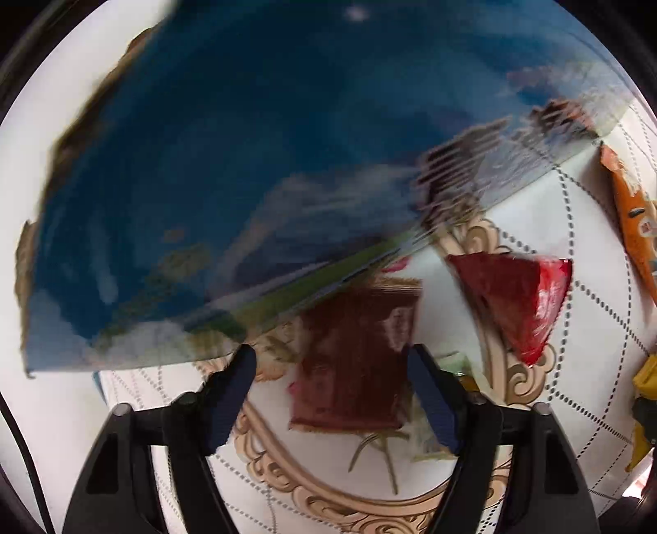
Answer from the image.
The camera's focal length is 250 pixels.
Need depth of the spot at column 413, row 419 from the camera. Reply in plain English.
Its depth is about 12.7 cm.
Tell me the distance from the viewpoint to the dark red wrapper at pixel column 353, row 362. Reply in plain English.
Roughly 13.8 cm from the viewpoint.
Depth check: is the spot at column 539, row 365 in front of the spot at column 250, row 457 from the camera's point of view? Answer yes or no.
Yes
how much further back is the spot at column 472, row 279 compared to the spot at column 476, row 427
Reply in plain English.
Close to 5.5 cm.
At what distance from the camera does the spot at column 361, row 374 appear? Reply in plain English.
I'd estimate 13.7 cm.
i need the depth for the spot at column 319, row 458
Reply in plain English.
The spot at column 319, row 458 sits about 14.0 cm away.
